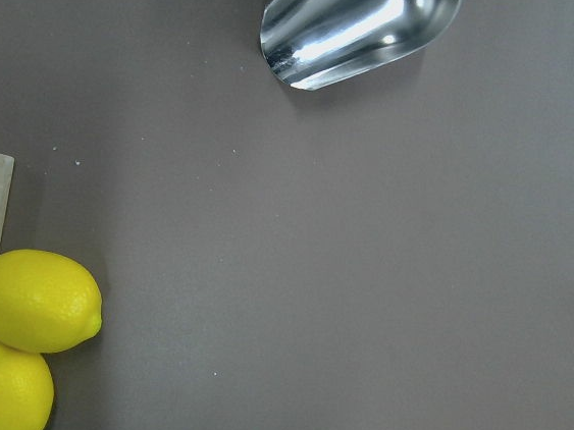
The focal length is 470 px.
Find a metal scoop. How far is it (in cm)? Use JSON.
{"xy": [355, 12], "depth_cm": 34.3}
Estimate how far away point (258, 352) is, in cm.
38.6
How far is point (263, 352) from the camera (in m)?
0.39
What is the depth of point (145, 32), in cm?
35.3
